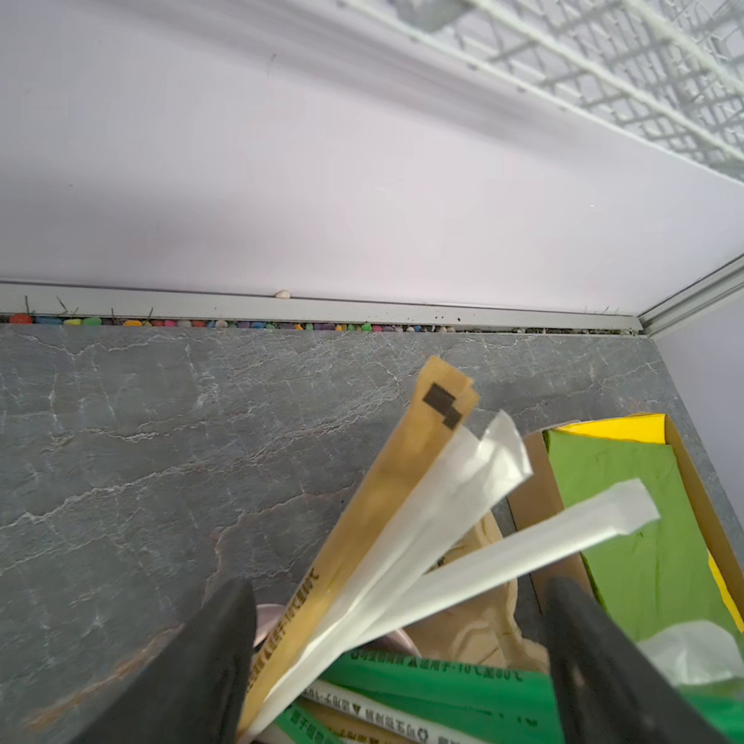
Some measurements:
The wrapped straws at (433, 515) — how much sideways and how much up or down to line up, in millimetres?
Needs 12 millimetres right and 3 millimetres up to point at the wrapped straws at (433, 515).
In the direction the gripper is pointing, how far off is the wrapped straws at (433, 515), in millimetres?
About 23 millimetres, forward only.
